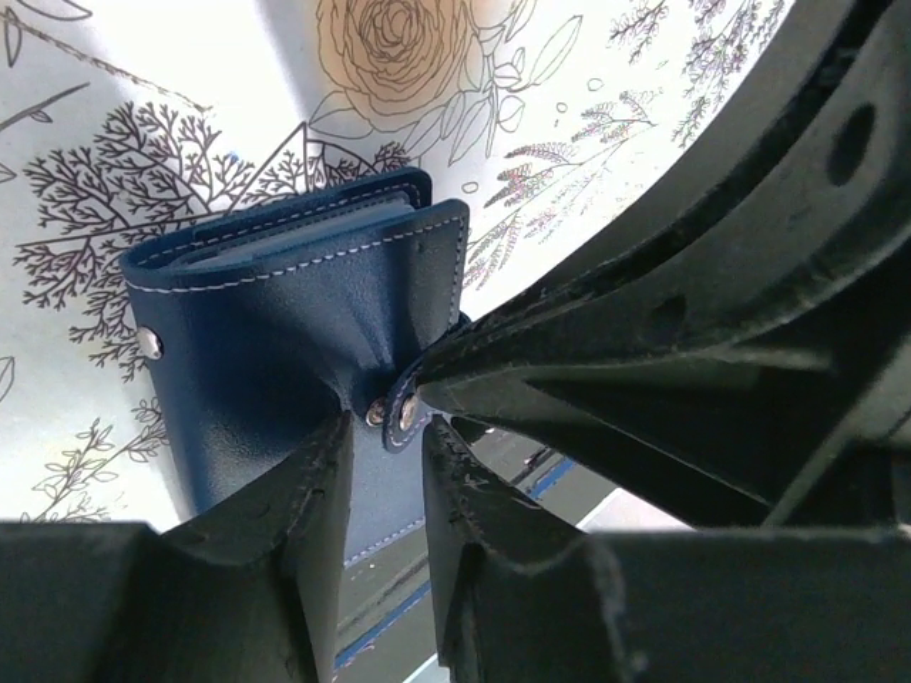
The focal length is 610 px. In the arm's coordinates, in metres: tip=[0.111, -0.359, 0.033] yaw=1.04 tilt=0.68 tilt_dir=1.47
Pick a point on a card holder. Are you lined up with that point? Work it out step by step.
Card holder: at (295, 295)
Spot straight below the gripper: (377, 418)
Error right in the picture ≈ -0.018 m
Error up in the picture ≈ 0.040 m
Picture right, in the arm's axes = (cos(yaw), sin(yaw)) = (cos(1.04), sin(1.04)) = (0.506, 0.862)
Picture up, in the arm's axes = (-sin(yaw), cos(yaw)) = (-0.862, 0.506)
Move = error right · picture right + error up · picture up = -0.018 · (0.506, 0.862) + 0.040 · (-0.862, 0.506) = (-0.044, 0.005) m
Target = tip + move = (0.111, -0.359) + (-0.044, 0.005) = (0.067, -0.354) m
Distance to move = √((-0.044)² + 0.005²) = 0.044 m
Lined up (within 0.02 m)? 0.044 ≥ 0.02, so no
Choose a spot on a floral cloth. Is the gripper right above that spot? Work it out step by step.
Floral cloth: at (14, 128)
Spot straight below the gripper: (377, 418)
Error right in the picture ≈ -0.055 m
Error up in the picture ≈ 0.074 m
Picture right, in the arm's axes = (cos(yaw), sin(yaw)) = (cos(1.04), sin(1.04)) = (0.506, 0.862)
Picture up, in the arm's axes = (-sin(yaw), cos(yaw)) = (-0.862, 0.506)
Move = error right · picture right + error up · picture up = -0.055 · (0.506, 0.862) + 0.074 · (-0.862, 0.506) = (-0.092, -0.010) m
Target = tip + move = (0.111, -0.359) + (-0.092, -0.010) = (0.019, -0.369) m
Distance to move = √((-0.092)² + (-0.010)²) = 0.093 m
Lined up (within 0.02 m)? 0.093 ≥ 0.02, so no
